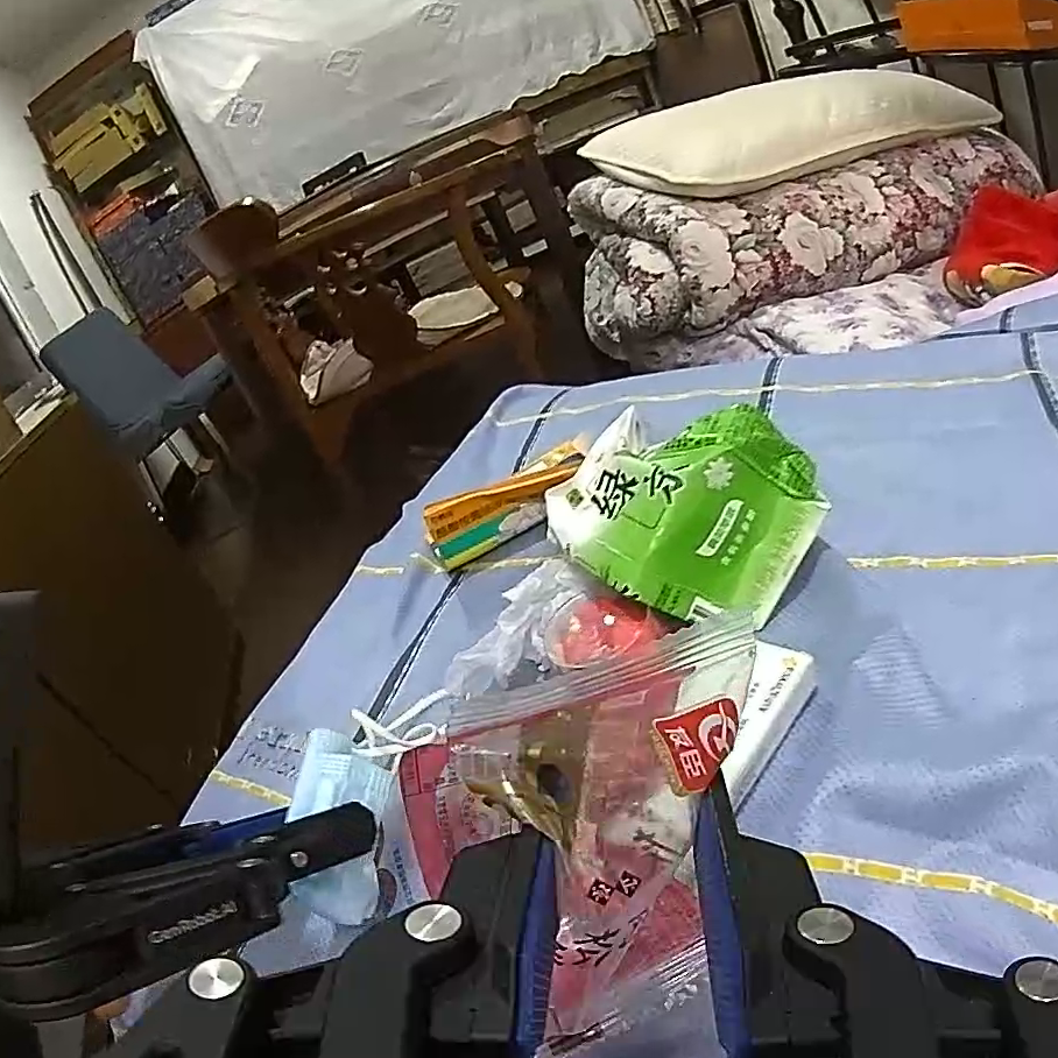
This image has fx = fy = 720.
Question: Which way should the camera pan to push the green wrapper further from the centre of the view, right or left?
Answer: left

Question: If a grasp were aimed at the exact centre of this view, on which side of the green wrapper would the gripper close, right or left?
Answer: left

